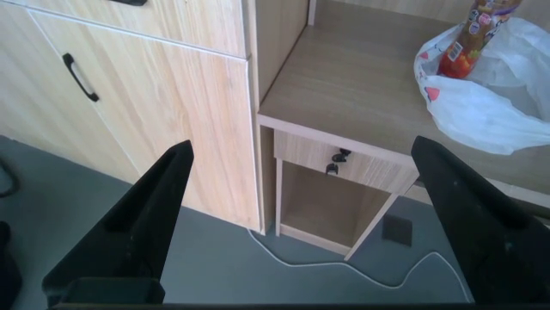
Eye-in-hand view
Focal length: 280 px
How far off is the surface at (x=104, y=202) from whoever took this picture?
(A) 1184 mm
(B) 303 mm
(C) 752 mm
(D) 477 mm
A
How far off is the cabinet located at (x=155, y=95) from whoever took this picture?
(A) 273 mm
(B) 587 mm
B
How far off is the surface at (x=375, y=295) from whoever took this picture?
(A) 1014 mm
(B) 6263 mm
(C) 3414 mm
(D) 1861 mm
A
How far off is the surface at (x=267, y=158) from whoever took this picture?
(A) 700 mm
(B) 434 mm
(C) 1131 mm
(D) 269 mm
A
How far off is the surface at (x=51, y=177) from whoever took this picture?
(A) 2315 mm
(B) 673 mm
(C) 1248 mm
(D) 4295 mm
C
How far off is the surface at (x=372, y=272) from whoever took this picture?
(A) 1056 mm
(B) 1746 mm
A
